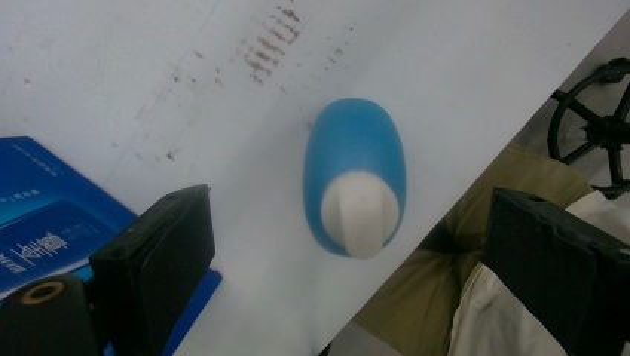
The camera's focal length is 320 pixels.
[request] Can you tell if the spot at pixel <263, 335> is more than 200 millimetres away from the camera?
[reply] Yes.
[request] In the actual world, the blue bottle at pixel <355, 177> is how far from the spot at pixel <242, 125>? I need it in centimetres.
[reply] 20.4 centimetres or so.
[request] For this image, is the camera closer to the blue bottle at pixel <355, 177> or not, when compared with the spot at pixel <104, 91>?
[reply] Yes.
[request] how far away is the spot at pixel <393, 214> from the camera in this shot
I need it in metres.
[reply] Its depth is about 0.136 metres.
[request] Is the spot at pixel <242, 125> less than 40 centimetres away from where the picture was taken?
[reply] Yes.
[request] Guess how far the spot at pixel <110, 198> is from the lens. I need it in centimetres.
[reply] The spot at pixel <110, 198> sits about 33.0 centimetres away.
